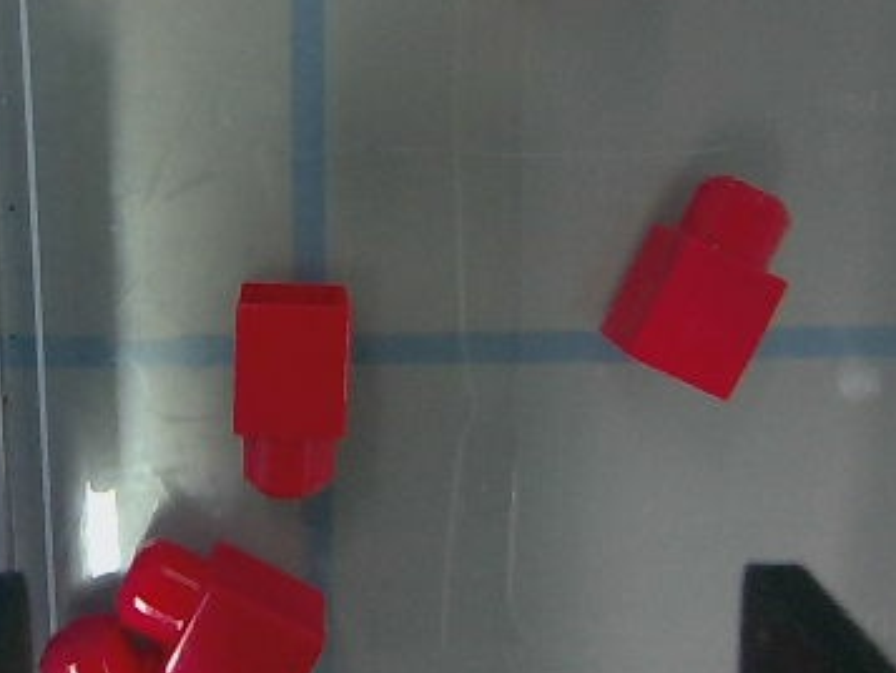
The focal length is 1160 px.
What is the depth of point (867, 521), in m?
0.362
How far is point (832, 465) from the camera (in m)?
0.360
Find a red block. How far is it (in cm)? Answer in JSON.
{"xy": [292, 375], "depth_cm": 31.7}
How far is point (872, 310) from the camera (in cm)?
35.4
